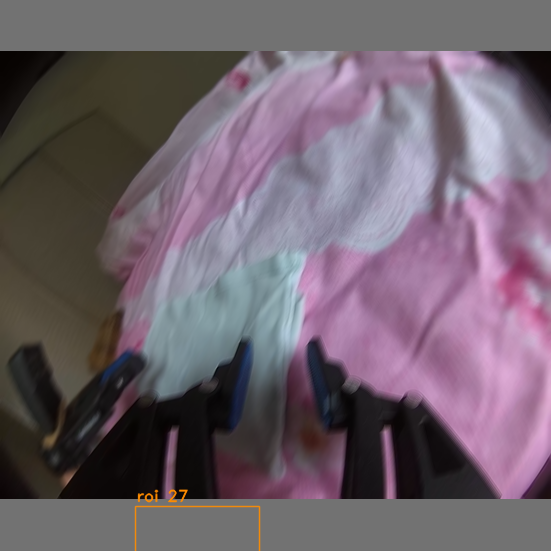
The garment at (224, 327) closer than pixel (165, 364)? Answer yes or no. yes
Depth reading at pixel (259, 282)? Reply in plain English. Close to 7.8 inches.
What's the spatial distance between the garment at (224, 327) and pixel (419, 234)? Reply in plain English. Estimated: 7.7 inches.
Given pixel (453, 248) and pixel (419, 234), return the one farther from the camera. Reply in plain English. Pixel (419, 234) is more distant.
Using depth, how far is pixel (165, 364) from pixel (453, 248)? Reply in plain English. Just about 13.4 inches.
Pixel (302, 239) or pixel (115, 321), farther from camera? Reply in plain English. I think pixel (115, 321).
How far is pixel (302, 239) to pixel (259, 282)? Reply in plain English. It's about 2.2 inches.
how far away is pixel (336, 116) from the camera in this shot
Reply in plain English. About 6.3 inches from the camera.
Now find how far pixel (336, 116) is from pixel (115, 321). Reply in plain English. It comes to 32.0 inches.
